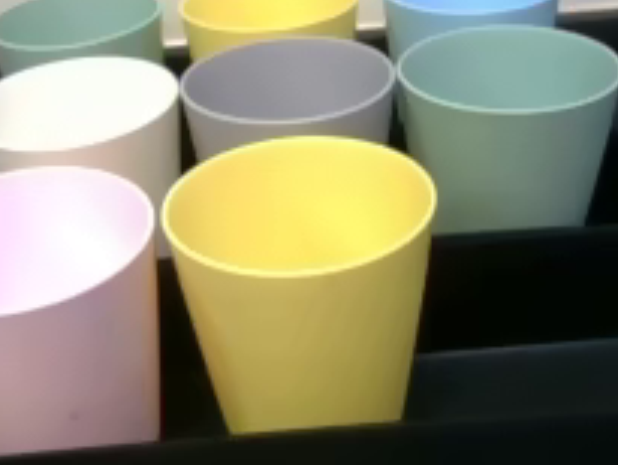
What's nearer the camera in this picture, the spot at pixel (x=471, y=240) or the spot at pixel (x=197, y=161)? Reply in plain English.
Looks like the spot at pixel (x=471, y=240).
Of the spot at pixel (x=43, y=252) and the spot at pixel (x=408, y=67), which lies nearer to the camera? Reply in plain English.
I'd say the spot at pixel (x=43, y=252).
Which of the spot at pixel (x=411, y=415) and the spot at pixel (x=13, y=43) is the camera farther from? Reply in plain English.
My answer is the spot at pixel (x=13, y=43).
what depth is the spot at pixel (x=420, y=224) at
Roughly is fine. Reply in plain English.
Close to 25 cm.
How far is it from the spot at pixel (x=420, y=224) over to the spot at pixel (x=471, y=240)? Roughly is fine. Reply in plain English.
Roughly 7 cm.
